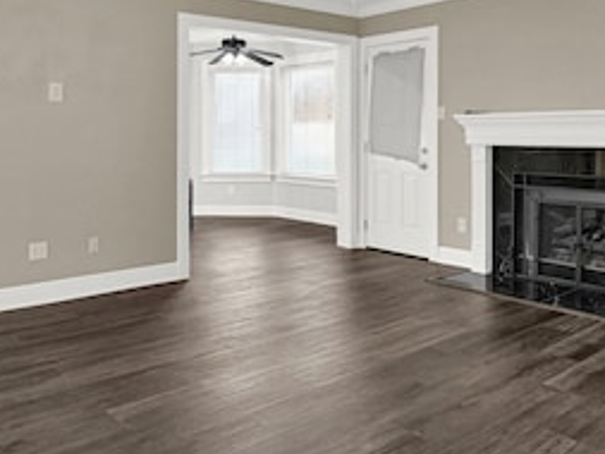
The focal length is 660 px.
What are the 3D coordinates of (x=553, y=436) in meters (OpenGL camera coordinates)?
(1.01, -0.82, -2.76)

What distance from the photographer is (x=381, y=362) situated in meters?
3.62

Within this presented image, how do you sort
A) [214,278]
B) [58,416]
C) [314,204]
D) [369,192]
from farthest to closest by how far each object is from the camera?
1. [314,204]
2. [369,192]
3. [214,278]
4. [58,416]

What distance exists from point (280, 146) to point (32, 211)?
4751 millimetres

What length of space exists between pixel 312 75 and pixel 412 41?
268cm

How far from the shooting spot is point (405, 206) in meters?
6.48

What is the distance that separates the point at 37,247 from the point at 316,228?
405cm

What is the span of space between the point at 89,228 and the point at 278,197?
442 centimetres

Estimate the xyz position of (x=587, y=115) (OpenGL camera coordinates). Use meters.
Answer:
(2.08, 0.82, -4.69)

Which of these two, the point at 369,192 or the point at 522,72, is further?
the point at 369,192

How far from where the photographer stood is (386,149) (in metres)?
6.56

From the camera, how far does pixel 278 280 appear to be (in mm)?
5500

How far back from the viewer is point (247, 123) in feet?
30.4

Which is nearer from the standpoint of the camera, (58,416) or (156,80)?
(58,416)

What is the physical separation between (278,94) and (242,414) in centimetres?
659

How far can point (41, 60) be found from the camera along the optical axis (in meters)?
4.65

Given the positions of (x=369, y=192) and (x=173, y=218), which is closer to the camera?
(x=173, y=218)

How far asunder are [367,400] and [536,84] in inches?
127

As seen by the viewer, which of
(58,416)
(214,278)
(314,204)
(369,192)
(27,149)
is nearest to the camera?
(58,416)

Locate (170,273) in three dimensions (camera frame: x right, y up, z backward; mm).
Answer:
(-1047, -339, -5494)

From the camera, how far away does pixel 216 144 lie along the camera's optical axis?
9345 mm

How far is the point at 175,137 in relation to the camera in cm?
538

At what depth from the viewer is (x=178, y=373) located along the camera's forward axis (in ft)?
11.4
